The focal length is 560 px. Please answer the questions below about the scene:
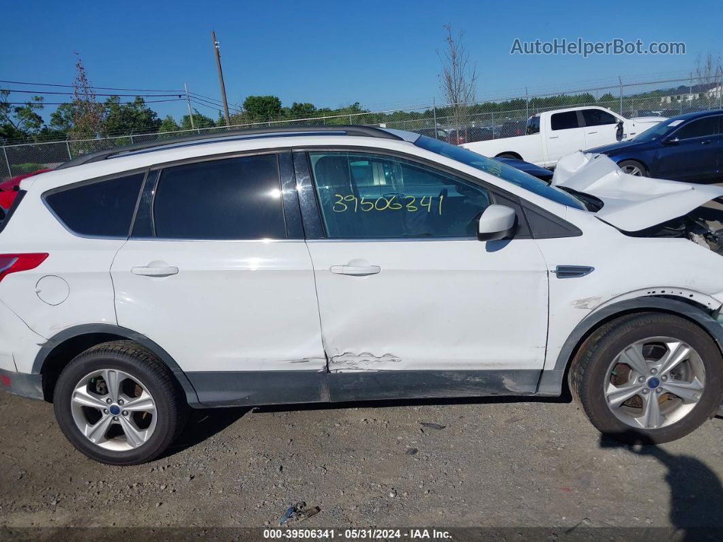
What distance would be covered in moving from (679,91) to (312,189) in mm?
21365

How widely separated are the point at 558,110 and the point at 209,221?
1335 cm

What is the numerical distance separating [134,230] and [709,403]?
340cm

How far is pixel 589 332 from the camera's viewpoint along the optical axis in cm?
317

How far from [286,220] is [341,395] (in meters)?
1.07

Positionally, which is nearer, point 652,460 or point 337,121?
point 652,460

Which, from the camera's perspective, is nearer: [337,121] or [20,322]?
[20,322]

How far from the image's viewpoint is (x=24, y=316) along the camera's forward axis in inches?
126

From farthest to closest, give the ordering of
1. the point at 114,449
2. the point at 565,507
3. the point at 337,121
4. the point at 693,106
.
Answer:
the point at 337,121 > the point at 693,106 > the point at 114,449 > the point at 565,507

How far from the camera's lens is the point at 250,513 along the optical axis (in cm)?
292

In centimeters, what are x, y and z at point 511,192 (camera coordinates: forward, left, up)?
(312, -84, 44)

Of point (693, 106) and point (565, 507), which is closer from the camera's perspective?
point (565, 507)

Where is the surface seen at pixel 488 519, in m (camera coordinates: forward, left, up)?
(2.74, -0.62, -1.22)

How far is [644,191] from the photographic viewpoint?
152 inches

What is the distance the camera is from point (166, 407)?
327 cm

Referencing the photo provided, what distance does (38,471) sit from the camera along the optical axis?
3445mm

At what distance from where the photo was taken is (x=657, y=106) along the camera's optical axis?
20483mm

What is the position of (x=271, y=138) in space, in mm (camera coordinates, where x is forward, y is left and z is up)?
(3332, 536, 796)

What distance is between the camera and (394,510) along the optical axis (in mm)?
2854

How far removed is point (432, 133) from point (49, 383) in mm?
18486

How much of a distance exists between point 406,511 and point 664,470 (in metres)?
1.42

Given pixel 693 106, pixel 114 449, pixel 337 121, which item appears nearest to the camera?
pixel 114 449

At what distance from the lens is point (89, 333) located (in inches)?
127
